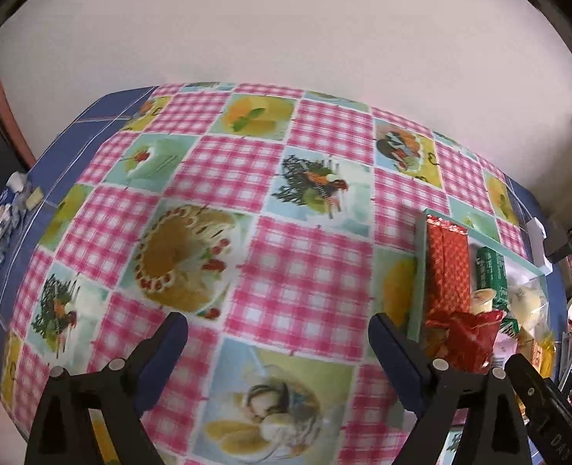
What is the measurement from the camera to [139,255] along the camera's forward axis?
0.21 metres

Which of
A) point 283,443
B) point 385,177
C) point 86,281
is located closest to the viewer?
point 283,443

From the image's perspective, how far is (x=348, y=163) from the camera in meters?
0.30

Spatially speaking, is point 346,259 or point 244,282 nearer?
point 244,282

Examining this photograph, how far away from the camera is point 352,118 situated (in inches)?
13.82

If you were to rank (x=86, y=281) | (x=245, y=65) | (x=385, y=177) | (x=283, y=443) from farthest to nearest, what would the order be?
1. (x=245, y=65)
2. (x=385, y=177)
3. (x=86, y=281)
4. (x=283, y=443)

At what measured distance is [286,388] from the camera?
0.16 m

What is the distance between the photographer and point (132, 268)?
20.5 centimetres

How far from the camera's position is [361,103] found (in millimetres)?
379

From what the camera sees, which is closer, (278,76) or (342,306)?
(342,306)

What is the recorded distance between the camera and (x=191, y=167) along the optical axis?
284 millimetres

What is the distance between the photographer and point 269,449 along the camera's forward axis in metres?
0.13

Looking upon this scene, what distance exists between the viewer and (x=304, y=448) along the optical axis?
0.438 feet

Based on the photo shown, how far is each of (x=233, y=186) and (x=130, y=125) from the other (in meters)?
0.28

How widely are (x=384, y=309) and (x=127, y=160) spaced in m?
0.39

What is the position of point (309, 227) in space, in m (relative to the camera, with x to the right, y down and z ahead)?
(0.024, -0.005, 0.246)

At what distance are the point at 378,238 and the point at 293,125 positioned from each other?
210 millimetres

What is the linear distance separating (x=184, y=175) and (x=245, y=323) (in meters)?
0.20

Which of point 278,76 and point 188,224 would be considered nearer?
point 188,224

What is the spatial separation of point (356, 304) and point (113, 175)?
35.5 cm

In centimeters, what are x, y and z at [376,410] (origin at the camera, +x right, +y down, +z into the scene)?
(8.2, 15.3, 15.4)

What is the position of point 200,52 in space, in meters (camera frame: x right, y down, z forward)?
(-0.166, -0.368, 0.357)

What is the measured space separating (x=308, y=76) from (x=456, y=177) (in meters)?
0.32
